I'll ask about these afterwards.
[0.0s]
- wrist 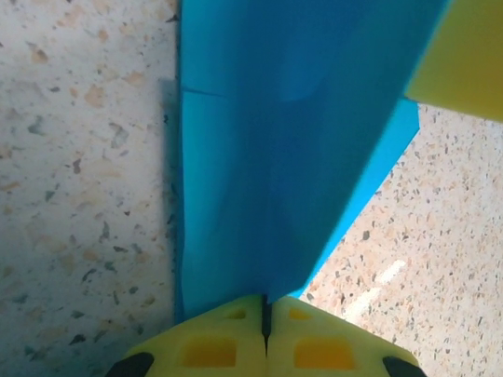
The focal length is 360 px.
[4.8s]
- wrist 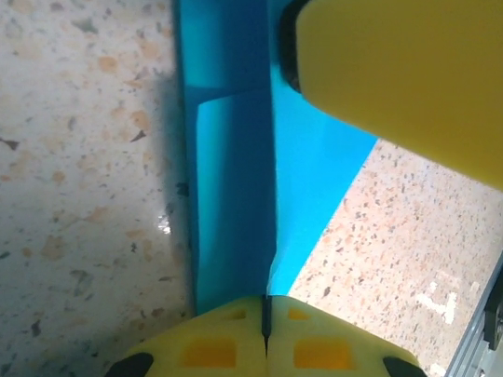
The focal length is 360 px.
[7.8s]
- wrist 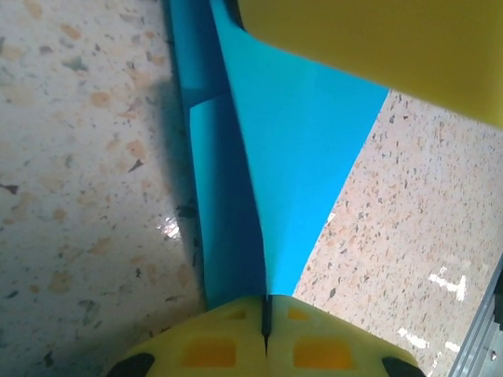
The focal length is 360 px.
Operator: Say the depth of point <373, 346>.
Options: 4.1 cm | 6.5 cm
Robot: 6.5 cm
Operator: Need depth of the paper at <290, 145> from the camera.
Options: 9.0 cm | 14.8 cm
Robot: 9.0 cm
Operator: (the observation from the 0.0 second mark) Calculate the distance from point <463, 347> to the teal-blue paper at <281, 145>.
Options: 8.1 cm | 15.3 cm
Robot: 15.3 cm
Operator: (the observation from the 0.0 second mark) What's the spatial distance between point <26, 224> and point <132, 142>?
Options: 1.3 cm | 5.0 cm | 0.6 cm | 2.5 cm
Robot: 2.5 cm
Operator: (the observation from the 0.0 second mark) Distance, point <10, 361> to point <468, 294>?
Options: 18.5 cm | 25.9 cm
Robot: 18.5 cm
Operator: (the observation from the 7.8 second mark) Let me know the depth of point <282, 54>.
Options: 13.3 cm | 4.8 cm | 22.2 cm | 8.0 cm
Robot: 8.0 cm
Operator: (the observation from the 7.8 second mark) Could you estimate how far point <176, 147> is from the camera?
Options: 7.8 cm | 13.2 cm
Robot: 7.8 cm
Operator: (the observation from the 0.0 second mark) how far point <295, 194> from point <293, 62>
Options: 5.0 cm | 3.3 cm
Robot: 3.3 cm
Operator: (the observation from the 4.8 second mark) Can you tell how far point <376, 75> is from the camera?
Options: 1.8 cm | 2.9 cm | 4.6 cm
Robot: 4.6 cm
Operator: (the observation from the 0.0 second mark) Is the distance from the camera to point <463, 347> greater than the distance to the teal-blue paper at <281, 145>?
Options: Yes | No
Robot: Yes
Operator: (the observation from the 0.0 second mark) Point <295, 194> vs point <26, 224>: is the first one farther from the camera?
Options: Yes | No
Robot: Yes
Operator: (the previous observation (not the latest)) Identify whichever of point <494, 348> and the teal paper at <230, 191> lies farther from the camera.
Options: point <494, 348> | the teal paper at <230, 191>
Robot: point <494, 348>
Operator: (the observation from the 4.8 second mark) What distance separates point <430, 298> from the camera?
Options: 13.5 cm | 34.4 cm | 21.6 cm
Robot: 21.6 cm
